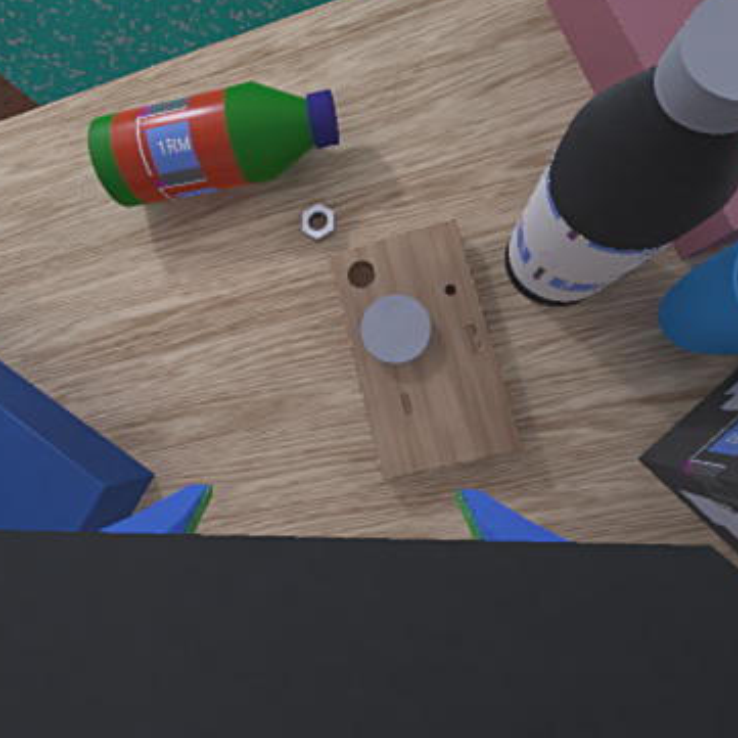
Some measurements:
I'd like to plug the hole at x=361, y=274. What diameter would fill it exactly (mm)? 16 mm
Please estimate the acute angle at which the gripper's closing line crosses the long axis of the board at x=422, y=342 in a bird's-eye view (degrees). 76 degrees
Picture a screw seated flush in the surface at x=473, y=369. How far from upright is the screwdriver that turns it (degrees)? 0 degrees
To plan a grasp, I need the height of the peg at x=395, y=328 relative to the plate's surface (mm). 9 mm
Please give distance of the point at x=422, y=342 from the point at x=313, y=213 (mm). 106 mm
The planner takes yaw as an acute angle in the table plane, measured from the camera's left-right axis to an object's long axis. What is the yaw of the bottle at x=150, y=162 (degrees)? 6 degrees
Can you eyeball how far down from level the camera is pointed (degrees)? 82 degrees
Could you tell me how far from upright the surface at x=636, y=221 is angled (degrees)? 24 degrees
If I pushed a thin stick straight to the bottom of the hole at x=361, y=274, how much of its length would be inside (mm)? 10 mm
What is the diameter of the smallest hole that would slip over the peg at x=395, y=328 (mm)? 38 mm
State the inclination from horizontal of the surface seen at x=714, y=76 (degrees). 0 degrees
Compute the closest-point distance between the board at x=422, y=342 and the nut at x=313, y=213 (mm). 15 mm
